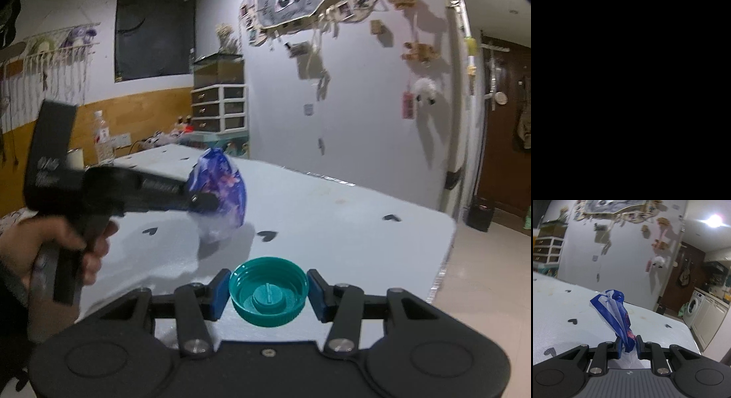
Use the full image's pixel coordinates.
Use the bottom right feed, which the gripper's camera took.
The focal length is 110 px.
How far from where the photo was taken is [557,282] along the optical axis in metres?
0.489

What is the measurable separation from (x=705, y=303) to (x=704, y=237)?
137.8cm

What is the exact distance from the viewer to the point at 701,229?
149.3 cm

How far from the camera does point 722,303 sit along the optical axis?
1363 millimetres

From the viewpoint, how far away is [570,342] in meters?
0.193

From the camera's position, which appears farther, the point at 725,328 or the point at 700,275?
the point at 700,275

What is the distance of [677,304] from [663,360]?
3211mm

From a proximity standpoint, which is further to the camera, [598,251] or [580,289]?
[598,251]

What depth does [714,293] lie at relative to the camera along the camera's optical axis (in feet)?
7.616

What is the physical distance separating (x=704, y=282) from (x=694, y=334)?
1343 millimetres

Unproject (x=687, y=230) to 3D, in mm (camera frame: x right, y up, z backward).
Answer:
(1120, 1439, -1821)

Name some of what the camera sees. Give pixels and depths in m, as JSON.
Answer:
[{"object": "white washing machine", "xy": [693, 306], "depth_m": 2.382}, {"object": "crumpled blue-and-white plastic wrapper", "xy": [614, 312], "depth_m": 0.137}]

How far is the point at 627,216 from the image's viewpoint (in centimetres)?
84.2

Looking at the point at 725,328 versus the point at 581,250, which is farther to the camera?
the point at 725,328

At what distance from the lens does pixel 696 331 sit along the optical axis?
1.932m

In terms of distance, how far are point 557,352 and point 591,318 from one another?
0.154 metres

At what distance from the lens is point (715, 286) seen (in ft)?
7.654

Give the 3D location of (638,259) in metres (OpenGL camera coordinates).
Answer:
(0.055, 0.342, -0.937)
